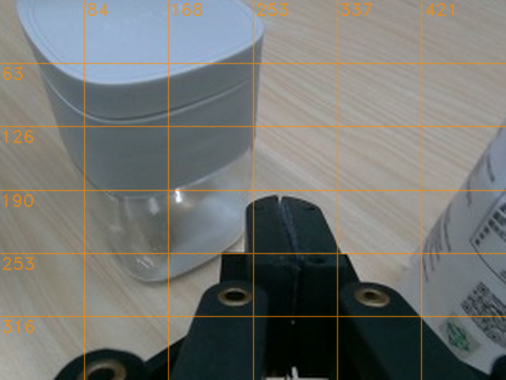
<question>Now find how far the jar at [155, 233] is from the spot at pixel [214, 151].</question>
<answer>About 44 millimetres.</answer>
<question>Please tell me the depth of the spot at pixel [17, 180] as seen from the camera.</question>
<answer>About 239 millimetres.</answer>
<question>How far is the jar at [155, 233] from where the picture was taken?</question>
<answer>About 169 millimetres.</answer>
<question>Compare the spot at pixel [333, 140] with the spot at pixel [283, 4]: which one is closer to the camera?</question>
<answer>The spot at pixel [333, 140].</answer>
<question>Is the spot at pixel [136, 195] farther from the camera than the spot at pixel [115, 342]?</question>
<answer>Nope.</answer>
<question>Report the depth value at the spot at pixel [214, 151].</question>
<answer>About 153 millimetres.</answer>
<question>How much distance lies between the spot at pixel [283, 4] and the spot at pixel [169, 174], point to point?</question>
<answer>About 328 millimetres.</answer>
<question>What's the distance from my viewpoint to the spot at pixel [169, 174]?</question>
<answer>About 147 millimetres.</answer>
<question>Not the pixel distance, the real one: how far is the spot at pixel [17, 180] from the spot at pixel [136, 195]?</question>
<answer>About 131 millimetres.</answer>
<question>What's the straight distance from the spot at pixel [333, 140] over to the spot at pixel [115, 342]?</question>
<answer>About 185 millimetres.</answer>
